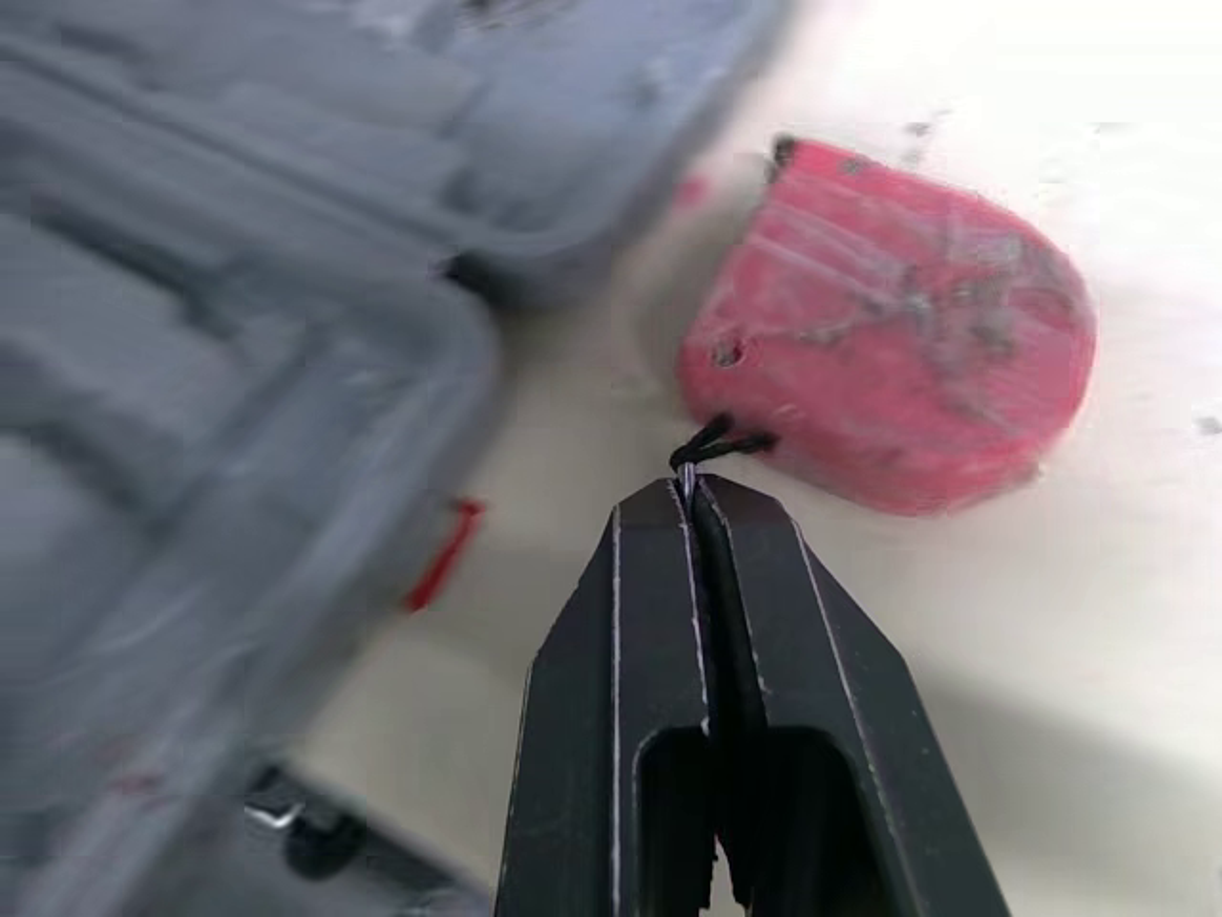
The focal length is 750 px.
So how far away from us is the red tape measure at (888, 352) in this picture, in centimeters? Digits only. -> 10.2
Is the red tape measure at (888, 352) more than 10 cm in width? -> No.
